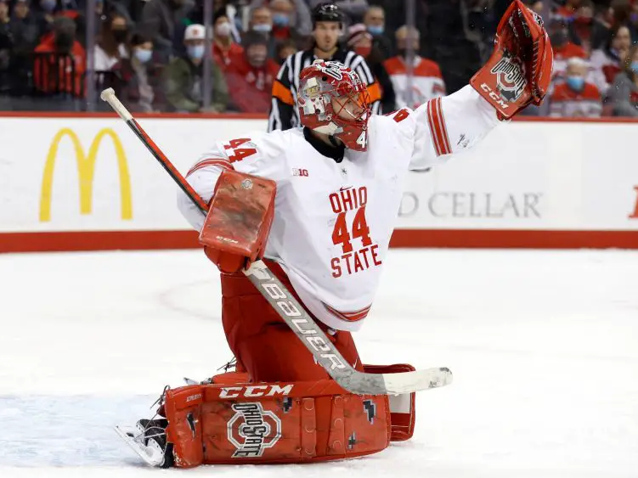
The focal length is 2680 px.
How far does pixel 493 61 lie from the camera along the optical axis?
6.51m

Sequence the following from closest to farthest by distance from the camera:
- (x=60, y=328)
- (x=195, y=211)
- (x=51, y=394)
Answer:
(x=195, y=211) < (x=51, y=394) < (x=60, y=328)

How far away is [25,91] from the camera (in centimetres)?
1547

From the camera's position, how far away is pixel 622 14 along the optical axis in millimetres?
17196

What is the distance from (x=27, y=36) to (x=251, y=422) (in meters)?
9.70

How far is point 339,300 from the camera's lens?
6314 mm

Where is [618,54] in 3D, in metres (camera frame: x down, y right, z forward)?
(-1.18, 1.91, 17.12)

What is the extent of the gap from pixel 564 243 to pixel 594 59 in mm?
1217

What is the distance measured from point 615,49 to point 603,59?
0.11 m

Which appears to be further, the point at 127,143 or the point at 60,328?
the point at 127,143

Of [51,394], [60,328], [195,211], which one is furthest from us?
[60,328]

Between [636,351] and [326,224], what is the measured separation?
11.5ft

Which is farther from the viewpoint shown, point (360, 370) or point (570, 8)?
point (570, 8)

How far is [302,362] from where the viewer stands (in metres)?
6.31

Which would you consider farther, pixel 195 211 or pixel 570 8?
pixel 570 8

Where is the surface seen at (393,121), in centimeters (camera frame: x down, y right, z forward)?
(-29, 19, 666)

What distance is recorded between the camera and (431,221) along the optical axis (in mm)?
16619

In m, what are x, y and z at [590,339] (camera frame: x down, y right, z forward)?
(0.38, 1.02, 10.06)

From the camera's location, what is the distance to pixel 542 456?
637 centimetres

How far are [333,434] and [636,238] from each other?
1084 centimetres

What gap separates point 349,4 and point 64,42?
1.93m

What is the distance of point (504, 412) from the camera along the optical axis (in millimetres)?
7402

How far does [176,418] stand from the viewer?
6.00m
